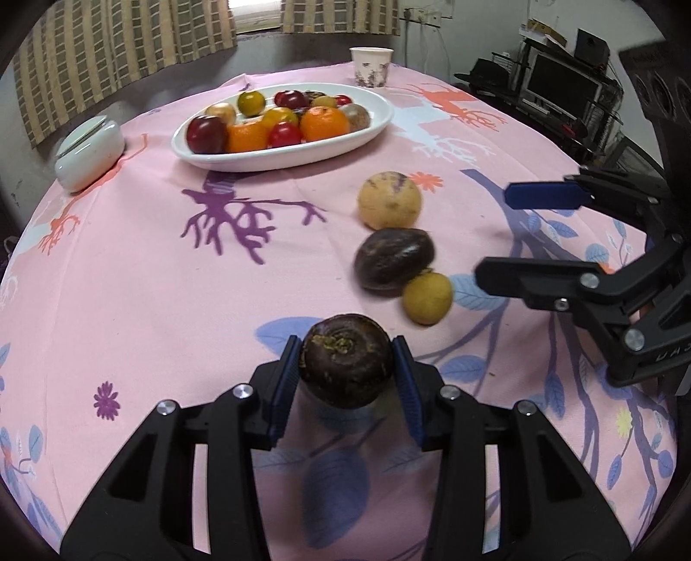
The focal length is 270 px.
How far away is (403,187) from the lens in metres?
0.15

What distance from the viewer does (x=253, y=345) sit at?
0.425 feet

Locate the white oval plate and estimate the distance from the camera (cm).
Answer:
[369,133], 20.8 cm

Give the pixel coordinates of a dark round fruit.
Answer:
(346, 359)

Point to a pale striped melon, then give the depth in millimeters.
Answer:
[389,199], 152 millimeters

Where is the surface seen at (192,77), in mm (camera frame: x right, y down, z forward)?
(-559, -721, 647)

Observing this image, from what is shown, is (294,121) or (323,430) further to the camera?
(294,121)

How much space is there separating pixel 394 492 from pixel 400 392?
5.1cm

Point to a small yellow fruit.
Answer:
(427,298)

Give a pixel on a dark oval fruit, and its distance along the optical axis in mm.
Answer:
[394, 261], 127 mm

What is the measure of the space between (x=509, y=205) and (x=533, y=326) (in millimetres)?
80

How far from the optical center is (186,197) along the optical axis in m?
0.18

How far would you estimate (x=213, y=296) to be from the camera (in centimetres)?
14.5

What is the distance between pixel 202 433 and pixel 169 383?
0.08m

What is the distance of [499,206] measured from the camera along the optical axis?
0.661ft

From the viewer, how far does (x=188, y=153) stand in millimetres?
207

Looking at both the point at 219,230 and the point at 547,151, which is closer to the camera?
the point at 219,230

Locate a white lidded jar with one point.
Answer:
(88, 153)

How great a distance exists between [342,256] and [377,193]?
4.4cm

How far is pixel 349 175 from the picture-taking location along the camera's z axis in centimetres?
21.5

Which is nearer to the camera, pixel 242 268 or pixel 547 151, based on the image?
pixel 242 268

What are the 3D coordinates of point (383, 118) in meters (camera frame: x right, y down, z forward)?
(0.042, -0.170, 0.252)

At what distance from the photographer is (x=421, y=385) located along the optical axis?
81 millimetres
